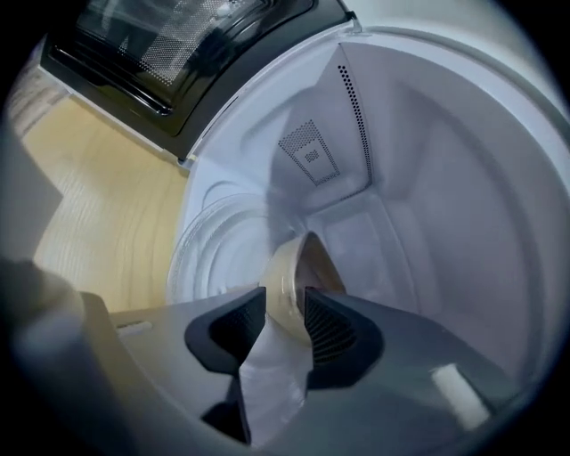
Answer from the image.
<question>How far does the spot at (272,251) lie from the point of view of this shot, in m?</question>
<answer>roughly 0.187 metres</answer>
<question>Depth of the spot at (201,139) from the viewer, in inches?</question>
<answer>roughly 4.9 inches</answer>
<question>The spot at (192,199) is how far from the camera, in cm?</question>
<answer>roughly 11.5 centimetres</answer>
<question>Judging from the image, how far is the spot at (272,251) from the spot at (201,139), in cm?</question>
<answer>roughly 16.8 centimetres</answer>
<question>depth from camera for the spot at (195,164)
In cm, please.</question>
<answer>roughly 13.9 centimetres</answer>
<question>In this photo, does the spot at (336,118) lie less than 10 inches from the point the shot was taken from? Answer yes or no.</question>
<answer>yes</answer>
